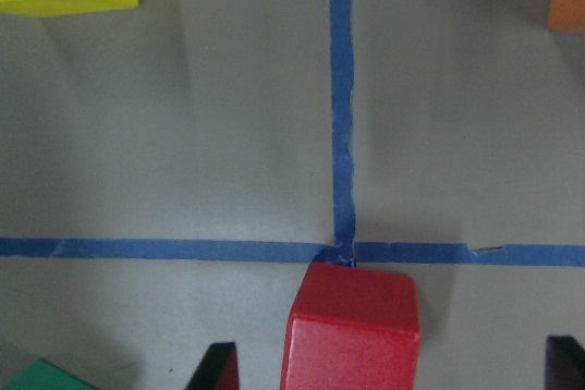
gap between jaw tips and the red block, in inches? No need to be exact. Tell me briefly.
Around 1 inch to the red block.

